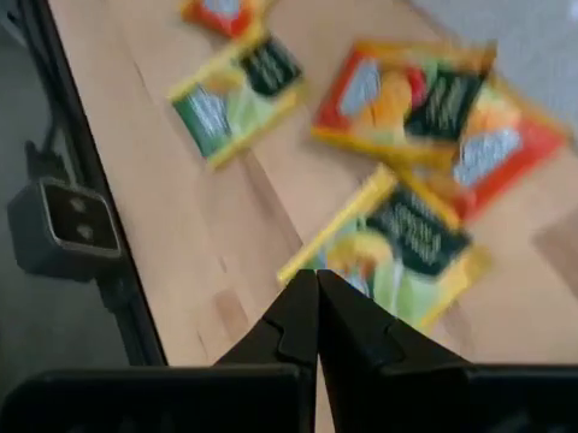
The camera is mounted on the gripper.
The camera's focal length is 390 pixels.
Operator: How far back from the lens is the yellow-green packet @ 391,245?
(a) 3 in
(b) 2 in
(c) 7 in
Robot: c
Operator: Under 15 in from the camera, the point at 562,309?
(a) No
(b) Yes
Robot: b
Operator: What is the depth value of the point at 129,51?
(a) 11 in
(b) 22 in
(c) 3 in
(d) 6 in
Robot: a
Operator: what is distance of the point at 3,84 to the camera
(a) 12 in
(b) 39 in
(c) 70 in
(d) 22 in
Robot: c
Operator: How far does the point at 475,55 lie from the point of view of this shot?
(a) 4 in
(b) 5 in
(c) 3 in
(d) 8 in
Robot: d
